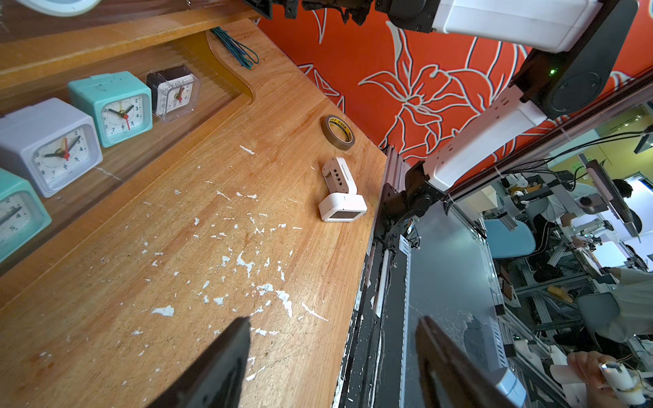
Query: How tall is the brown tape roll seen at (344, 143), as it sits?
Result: roughly 1.8 cm
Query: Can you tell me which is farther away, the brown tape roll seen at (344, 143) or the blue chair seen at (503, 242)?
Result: the blue chair
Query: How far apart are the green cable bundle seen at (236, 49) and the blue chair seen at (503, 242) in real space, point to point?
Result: roughly 177.4 cm
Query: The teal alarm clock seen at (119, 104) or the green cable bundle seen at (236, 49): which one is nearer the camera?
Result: the teal alarm clock
